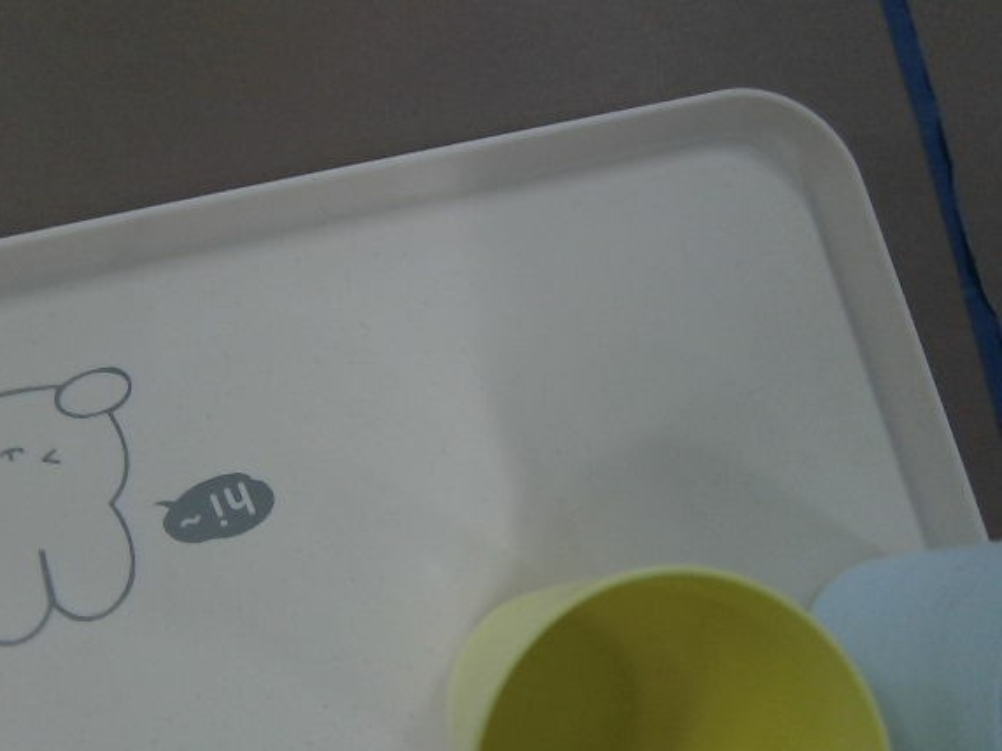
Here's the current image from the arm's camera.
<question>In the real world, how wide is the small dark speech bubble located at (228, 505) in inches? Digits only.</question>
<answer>0.6</answer>
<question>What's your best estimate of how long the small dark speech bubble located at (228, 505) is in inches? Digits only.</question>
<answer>1.1</answer>
